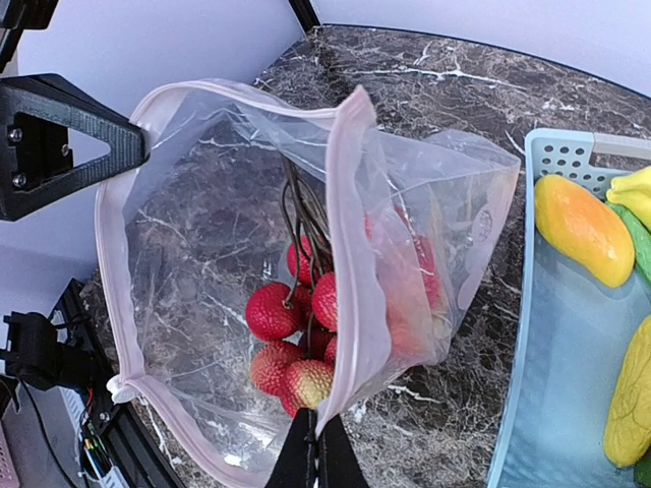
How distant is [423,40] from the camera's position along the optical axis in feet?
1.57

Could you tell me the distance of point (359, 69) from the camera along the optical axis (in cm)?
49.7

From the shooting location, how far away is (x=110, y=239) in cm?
14.4

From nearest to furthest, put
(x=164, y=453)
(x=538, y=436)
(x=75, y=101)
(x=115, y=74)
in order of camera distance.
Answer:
(x=75, y=101)
(x=538, y=436)
(x=164, y=453)
(x=115, y=74)

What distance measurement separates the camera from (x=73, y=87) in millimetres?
129

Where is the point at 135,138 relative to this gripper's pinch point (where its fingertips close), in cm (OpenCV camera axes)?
(-7.6, -9.6, 3.4)

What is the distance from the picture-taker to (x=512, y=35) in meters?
0.41

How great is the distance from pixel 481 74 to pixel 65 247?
0.73 meters

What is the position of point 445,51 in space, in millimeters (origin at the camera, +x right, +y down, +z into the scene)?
(196, -294, 450)

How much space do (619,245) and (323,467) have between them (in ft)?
0.94

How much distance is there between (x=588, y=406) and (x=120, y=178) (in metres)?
0.35

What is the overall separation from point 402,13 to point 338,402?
640 mm

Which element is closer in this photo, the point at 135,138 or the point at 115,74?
the point at 135,138

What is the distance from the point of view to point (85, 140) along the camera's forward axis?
463 millimetres

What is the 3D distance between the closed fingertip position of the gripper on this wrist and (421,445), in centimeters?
20.9

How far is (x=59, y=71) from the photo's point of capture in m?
0.39

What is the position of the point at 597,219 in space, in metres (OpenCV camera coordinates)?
(0.232, -0.021, 0.221)

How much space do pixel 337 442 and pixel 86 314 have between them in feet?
1.82

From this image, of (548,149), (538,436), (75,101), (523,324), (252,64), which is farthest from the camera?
(252,64)

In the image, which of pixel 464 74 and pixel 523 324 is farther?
pixel 464 74

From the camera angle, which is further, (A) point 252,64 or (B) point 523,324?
(A) point 252,64

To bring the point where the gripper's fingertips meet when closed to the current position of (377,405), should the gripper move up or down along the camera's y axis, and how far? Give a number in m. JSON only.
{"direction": "down", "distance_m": 0.087}

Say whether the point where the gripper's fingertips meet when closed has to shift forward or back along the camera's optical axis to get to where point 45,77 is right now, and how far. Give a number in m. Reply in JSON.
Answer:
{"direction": "forward", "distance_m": 0.027}

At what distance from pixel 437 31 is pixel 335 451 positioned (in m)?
0.63

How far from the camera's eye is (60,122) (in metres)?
0.11

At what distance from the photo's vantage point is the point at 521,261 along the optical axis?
28.2 centimetres

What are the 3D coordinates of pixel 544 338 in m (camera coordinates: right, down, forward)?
(0.193, 0.079, 0.243)
